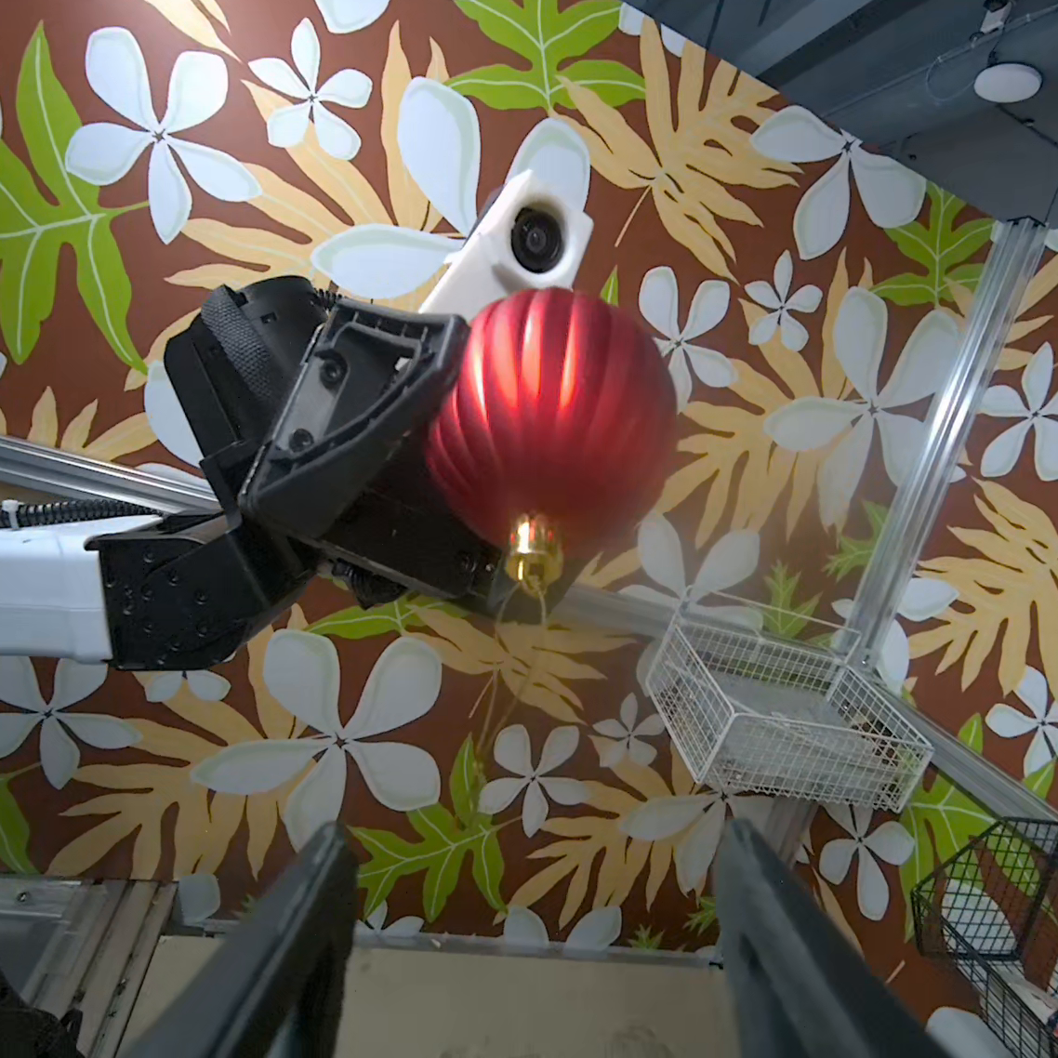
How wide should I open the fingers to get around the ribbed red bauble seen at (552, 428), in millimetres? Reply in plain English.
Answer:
53 millimetres wide.
